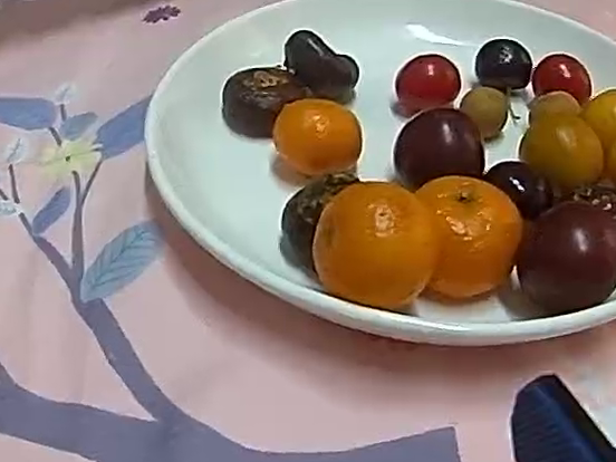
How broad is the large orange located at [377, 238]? Around 39 mm
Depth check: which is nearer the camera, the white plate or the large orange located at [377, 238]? The large orange
